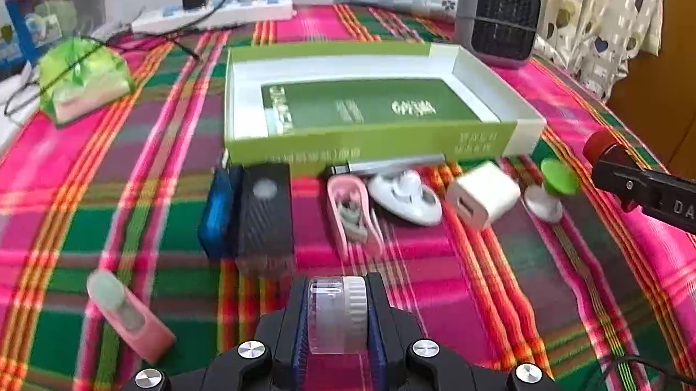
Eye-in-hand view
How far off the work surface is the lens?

14.5cm

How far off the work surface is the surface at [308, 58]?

2.1cm

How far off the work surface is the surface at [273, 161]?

1.9cm

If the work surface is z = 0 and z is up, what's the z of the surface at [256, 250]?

2.0cm

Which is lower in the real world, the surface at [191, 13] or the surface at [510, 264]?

the surface at [510, 264]

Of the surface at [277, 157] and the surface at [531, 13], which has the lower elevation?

the surface at [277, 157]

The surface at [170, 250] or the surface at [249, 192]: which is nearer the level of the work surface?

the surface at [170, 250]

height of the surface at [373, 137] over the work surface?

2.9cm

